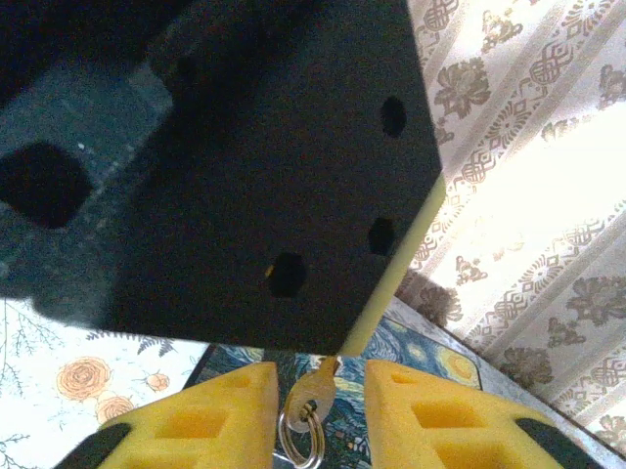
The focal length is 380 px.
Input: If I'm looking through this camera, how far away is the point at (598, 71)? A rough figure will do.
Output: 41 cm
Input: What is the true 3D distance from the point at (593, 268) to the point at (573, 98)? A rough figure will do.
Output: 20 cm
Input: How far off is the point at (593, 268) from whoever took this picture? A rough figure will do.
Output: 46 cm
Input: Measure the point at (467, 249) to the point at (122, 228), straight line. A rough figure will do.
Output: 54 cm
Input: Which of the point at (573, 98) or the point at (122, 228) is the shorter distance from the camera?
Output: the point at (122, 228)
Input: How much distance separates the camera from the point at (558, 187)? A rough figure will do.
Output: 46 cm
